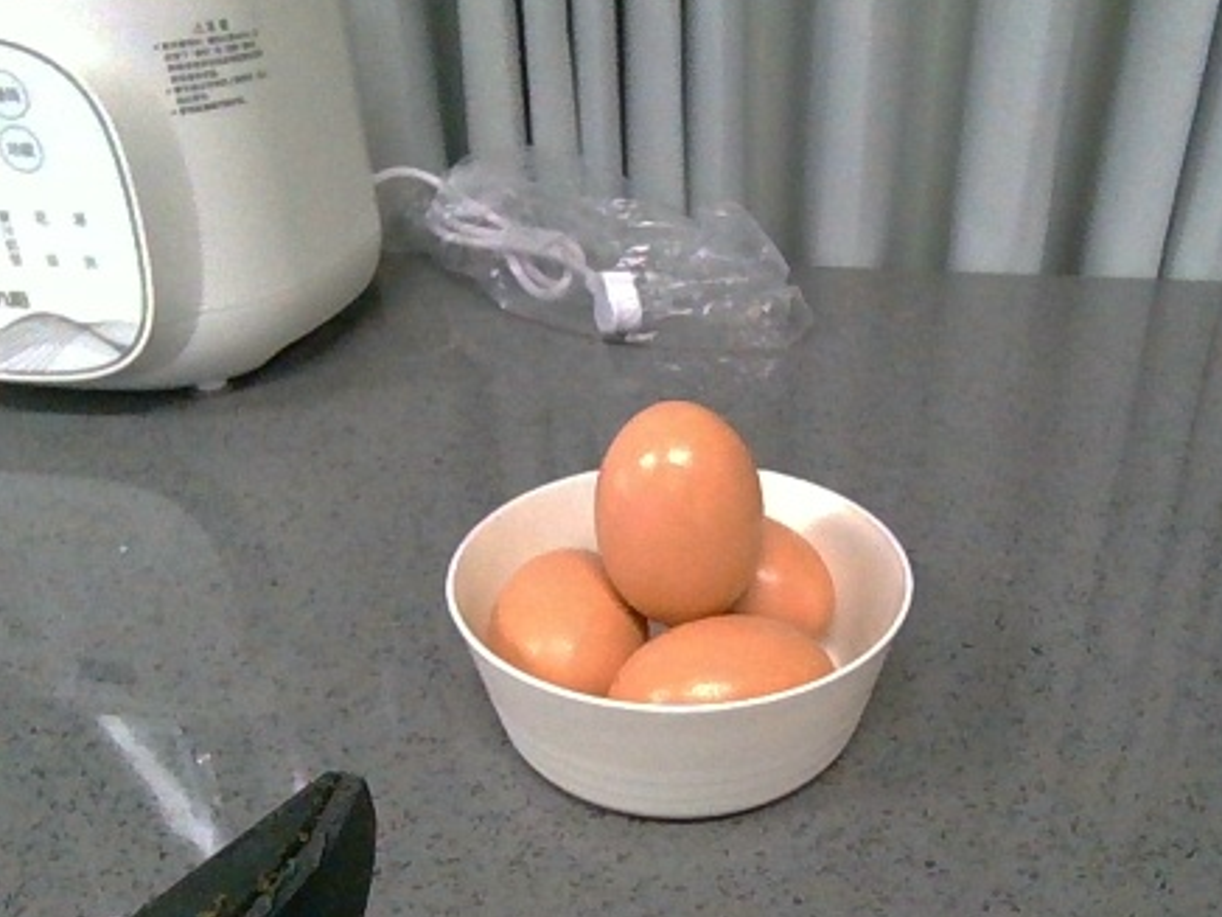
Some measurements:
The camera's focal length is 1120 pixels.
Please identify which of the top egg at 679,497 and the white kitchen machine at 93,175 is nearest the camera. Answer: The top egg
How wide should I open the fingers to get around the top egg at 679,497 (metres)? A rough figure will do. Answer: 0.04 m
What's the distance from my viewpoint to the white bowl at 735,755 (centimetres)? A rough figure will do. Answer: 25 cm
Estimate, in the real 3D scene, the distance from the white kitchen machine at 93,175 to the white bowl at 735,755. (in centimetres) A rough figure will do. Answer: 34 cm
